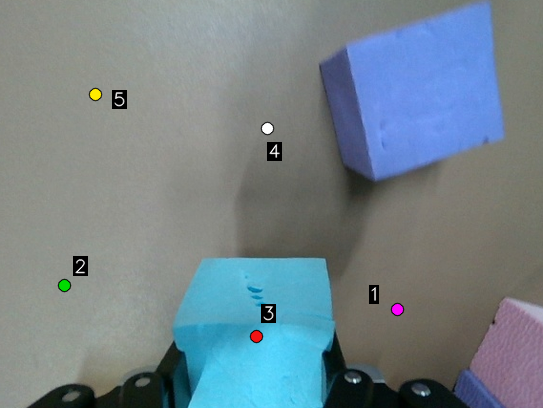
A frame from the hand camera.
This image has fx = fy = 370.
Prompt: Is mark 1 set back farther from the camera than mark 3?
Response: Yes.

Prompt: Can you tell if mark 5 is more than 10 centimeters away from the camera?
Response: Yes.

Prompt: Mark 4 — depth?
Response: 21 centimeters.

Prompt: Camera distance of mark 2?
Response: 23 centimeters.

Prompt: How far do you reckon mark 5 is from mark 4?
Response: 10 centimeters.

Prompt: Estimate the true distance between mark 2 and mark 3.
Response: 15 centimeters.

